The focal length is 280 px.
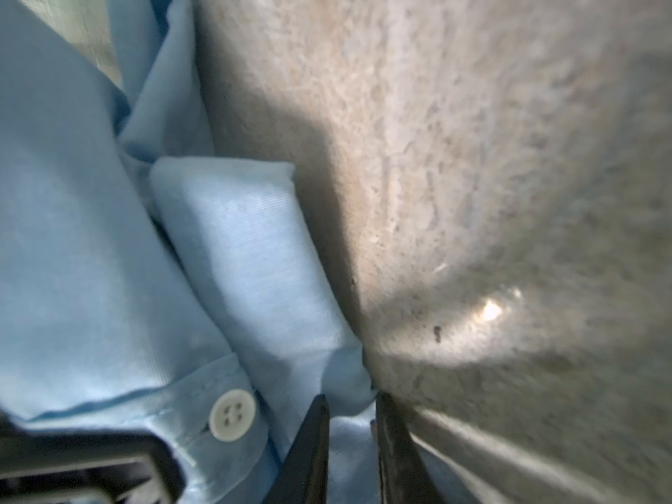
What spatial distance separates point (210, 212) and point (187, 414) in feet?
0.149

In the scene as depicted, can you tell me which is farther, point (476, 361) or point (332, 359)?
point (332, 359)

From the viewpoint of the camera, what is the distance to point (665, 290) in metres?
0.036

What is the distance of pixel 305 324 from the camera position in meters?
0.081

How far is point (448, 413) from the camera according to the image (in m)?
0.076

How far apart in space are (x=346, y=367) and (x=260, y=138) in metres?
0.071

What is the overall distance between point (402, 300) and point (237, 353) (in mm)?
50

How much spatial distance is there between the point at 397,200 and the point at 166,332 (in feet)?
0.197

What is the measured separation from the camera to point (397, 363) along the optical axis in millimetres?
83

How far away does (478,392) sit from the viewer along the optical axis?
66 mm

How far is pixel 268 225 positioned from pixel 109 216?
0.033 meters

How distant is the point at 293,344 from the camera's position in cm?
8.4

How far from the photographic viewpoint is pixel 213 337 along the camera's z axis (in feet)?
0.259

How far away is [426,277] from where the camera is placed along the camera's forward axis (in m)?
0.064

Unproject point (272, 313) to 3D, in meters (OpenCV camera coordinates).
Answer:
(-0.017, 0.016, 0.080)

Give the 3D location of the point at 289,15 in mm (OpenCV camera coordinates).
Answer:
(-10, -50, 64)

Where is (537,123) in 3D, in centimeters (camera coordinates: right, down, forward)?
(3.0, -1.8, 4.0)

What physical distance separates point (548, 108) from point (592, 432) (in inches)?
2.15

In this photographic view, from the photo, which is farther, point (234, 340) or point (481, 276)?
point (234, 340)

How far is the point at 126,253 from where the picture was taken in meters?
0.064
